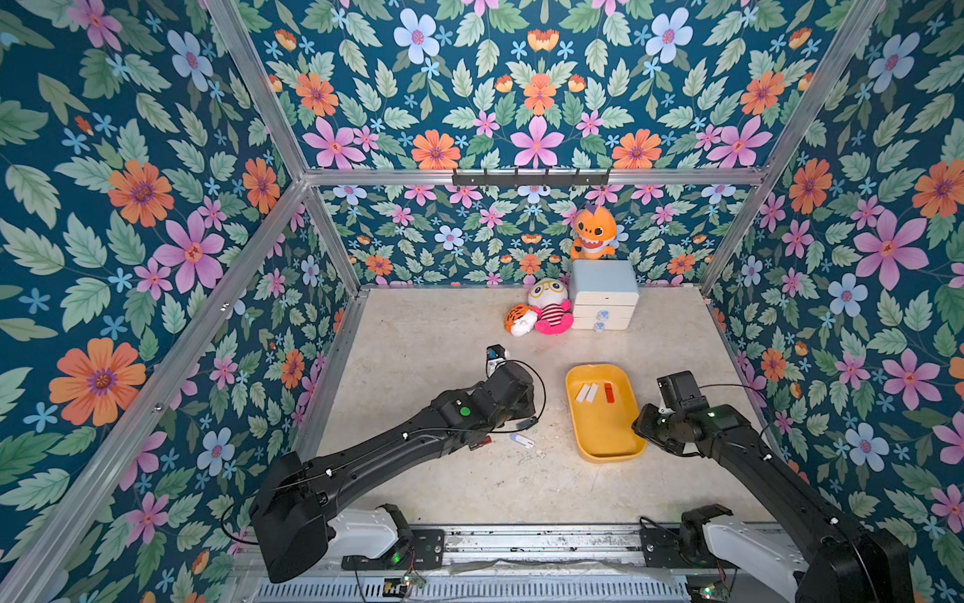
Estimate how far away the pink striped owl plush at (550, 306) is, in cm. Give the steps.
Endpoints: (544, 277), (556, 335)
Physical size ~ 18.5 cm
Size in pixels = sqrt((556 - 544)**2 + (335 - 277)**2) = 59 px
Focal length ~ 370 px
Depth = focal length * physical size / size in pixels = 370 * 18.5 / 59 = 116.0 cm
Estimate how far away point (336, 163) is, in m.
0.940
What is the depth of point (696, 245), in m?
1.149
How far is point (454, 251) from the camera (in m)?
1.162
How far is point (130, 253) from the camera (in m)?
0.551
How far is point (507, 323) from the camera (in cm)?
109.3
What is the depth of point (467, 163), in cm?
94.2
